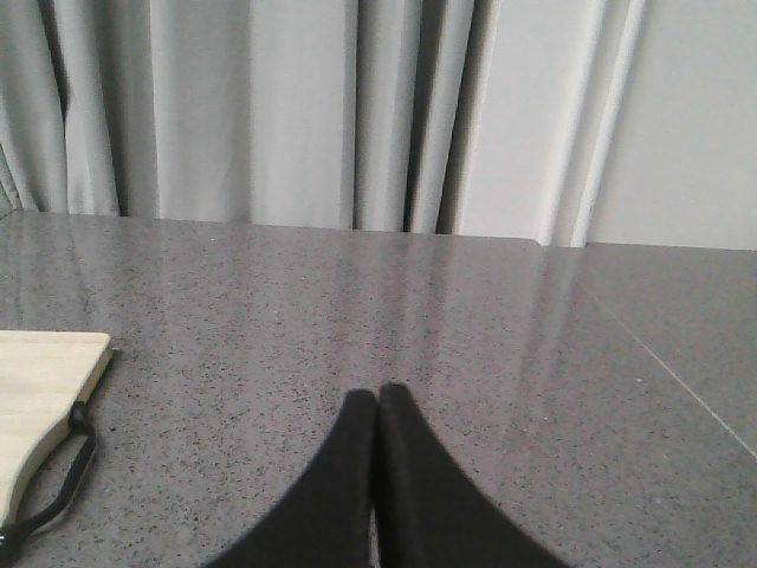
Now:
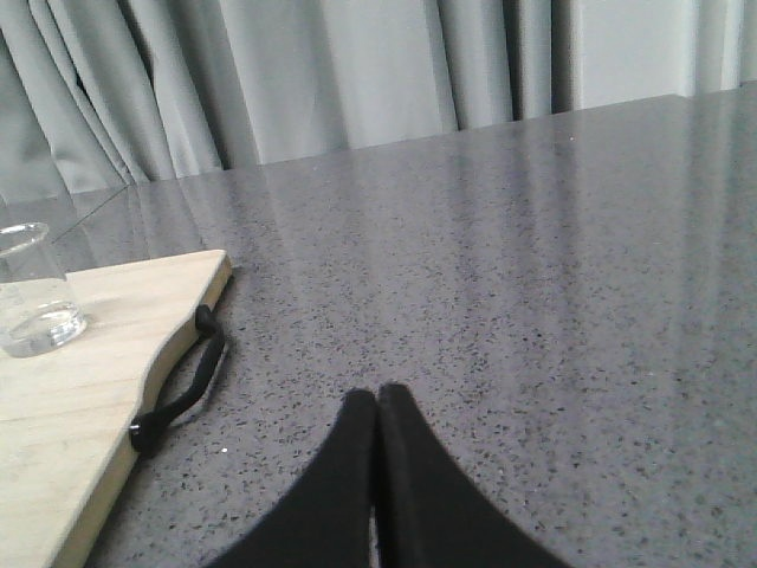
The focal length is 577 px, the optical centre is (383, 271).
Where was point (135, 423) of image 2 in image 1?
[2, 533]
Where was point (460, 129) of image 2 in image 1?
[355, 228]
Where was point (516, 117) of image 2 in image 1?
[405, 227]
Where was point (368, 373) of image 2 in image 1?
[222, 503]
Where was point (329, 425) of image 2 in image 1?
[178, 554]
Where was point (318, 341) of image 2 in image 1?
[183, 458]
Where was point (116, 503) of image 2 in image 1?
out of view
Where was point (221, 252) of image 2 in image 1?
[106, 337]
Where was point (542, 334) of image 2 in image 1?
hidden
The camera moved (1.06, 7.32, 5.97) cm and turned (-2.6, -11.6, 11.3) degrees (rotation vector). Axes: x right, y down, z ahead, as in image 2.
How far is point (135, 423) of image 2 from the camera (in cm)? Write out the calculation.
Same point in image 1: (2, 533)
Lens distortion: small
Corrected for the turn = (2, 533) rotated by (2.6, 11.6, -11.3) degrees = (204, 530)
Shift in y = 530 - 423 = 107 px
Pixels from centre = 530 - 271 = 259 px
Depth = (focal length * move down - pixels from centre * move ahead) / shift = (577 * 7.32 - 259 * 5.97) / 107 = (4223.64 - 1546.23) / 107 = 2677.41 / 107 = 25.0 cm
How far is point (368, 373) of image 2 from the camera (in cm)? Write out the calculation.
Same point in image 1: (222, 503)
Lens distortion: small
Corrected for the turn = (222, 503) rotated by (2.6, 11.6, -11.3) degrees = (387, 482)
Shift in y = 482 - 373 = 109 px
Pixels from centre = 482 - 271 = 211 px
Depth = (focal length * move down - pixels from centre * move ahead) / shift = (577 * 7.32 - 211 * 5.97) / 109 = (4223.64 - 1259.67) / 109 = 2963.97 / 109 = 27.2 cm
